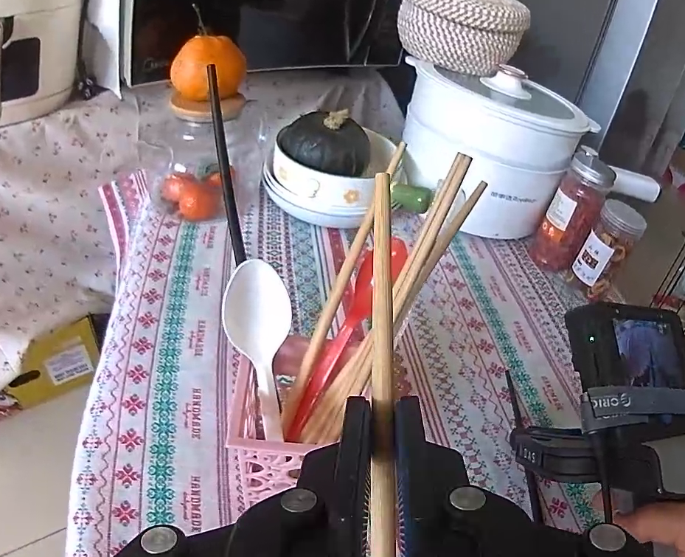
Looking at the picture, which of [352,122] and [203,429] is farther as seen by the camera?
[352,122]

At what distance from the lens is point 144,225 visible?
47.5 centimetres

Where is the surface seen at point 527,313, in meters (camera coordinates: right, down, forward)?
(0.204, 0.038, 0.470)

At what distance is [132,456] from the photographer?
280 millimetres

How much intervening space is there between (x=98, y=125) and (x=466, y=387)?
0.546 meters

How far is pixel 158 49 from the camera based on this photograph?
1.534ft

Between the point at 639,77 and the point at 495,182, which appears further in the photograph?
the point at 639,77

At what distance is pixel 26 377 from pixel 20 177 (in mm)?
298

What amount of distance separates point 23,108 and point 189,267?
326 mm

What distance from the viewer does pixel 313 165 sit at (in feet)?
1.570

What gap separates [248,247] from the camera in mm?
473

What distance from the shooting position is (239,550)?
0.211 ft

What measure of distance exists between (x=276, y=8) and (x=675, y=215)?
213.6 cm

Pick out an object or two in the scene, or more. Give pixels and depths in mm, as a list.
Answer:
- white spoon (255, 305): 230 mm
- pink perforated utensil basket (265, 453): 212 mm
- wooden chopstick (381, 313): 144 mm
- dark squash (323, 151): 475 mm
- white pot (492, 151): 471 mm

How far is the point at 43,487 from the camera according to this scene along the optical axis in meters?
0.503

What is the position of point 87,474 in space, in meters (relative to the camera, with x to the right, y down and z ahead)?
(-0.183, 0.133, 0.260)

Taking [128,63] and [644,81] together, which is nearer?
[128,63]

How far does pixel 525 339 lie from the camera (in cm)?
43.8
